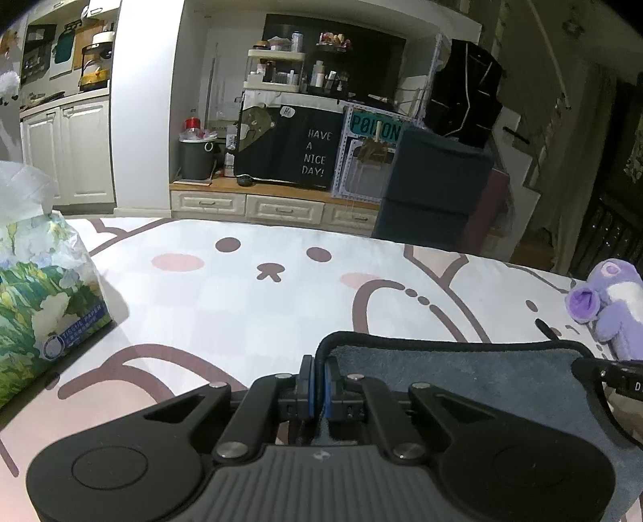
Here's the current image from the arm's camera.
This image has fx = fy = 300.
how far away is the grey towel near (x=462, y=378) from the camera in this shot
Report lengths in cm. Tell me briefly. I'd say 18.9cm.
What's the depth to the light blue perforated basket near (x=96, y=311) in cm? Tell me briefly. I don't see a light blue perforated basket.
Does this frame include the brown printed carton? no
